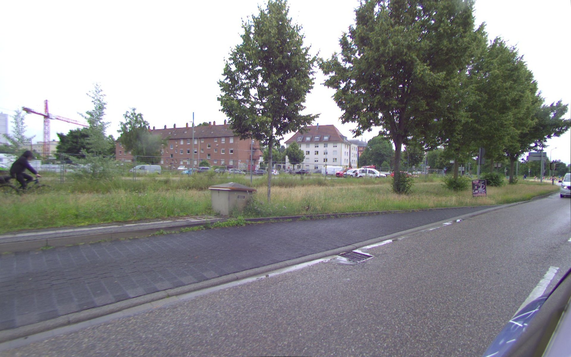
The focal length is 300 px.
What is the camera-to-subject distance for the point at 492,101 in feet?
66.8

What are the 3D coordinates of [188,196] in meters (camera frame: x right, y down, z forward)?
(-3.24, 0.71, 10.26)

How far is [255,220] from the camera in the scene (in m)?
8.08

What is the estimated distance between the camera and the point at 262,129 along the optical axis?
9.41 m

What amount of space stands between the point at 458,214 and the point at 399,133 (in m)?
7.56

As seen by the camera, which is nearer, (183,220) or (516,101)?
(183,220)

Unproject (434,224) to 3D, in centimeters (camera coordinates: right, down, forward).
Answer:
(466, 144, 898)

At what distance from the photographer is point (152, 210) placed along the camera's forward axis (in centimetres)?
820

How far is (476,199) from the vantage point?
15275 mm

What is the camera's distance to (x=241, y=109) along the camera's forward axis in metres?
9.97

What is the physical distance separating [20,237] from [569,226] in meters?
13.7

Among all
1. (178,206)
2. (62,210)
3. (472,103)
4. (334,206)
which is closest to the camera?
(62,210)

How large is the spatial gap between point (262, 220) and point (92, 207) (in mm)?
4622

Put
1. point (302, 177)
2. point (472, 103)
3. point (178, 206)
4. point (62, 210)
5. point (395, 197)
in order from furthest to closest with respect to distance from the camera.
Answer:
point (302, 177)
point (472, 103)
point (395, 197)
point (178, 206)
point (62, 210)

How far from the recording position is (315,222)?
8.44 m

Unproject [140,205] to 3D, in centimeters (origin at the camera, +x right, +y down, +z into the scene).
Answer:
(-400, 83, 836)

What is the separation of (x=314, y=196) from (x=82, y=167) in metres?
13.1

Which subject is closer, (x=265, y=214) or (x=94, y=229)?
(x=94, y=229)

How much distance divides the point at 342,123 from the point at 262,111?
649 cm

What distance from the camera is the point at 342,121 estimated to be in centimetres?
1636

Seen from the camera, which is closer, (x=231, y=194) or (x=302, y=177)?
(x=231, y=194)

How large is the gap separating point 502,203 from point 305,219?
12.4 m

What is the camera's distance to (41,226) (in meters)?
6.34
